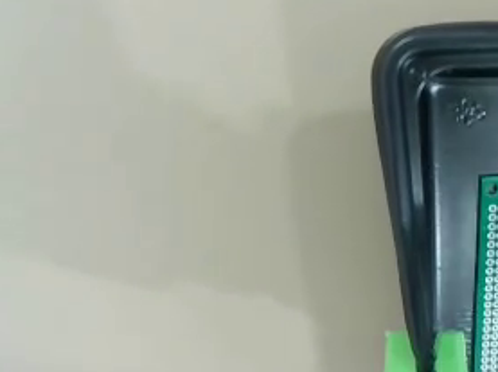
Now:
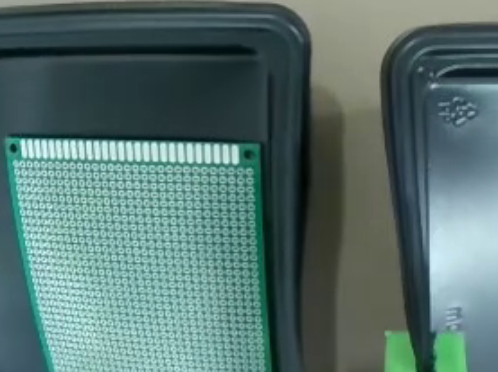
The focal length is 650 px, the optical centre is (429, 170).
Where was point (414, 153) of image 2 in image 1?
moved
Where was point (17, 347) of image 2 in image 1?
out of view
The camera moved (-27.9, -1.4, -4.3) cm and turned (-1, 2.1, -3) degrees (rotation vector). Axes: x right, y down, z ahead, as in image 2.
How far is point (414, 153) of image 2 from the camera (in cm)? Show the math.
Same point in image 1: it moved, so can't triangulate
Estimated depth ≈ 12.7 cm
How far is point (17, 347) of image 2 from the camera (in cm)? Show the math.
Same point in image 1: out of view, so can't triangulate
Estimated depth ≈ 18.3 cm
